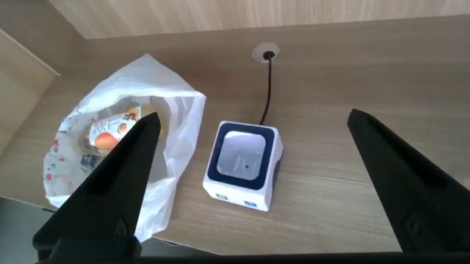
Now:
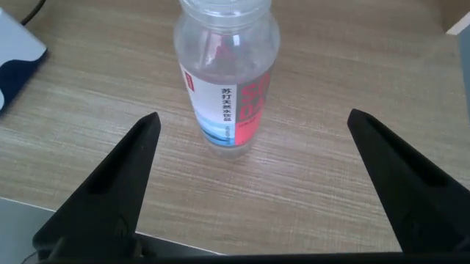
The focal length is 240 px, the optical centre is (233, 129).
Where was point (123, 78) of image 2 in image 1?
[351, 162]
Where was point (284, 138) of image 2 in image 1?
out of view
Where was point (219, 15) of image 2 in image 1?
out of view
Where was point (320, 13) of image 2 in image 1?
out of view
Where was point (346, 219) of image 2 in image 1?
out of view
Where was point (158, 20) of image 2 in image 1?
[357, 107]
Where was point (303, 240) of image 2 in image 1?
out of view
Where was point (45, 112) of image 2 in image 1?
[300, 199]
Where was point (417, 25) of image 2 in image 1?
out of view
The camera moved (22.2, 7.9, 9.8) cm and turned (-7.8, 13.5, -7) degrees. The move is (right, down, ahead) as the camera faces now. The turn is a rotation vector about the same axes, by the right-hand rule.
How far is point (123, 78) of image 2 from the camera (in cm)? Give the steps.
In image 1: (351, 162)
Lens distortion: small
Without the rotation = (351, 162) rotated by (7.8, -13.5, 7) degrees = (284, 137)
Parallax in x = 284 - 123 = 161 px
Pixels from centre = 284 - 233 = 51 px
Depth = (focal length * move right - pixels from centre * move ahead) / parallax = (240 * 22.2 - 51 * 9.8) / 161 = (5328 - 499.8) / 161 = 4828.2 / 161 = 30.0 cm
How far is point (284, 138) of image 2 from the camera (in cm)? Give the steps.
In image 1: out of view, so can't triangulate
Depth ≈ 27.4 cm
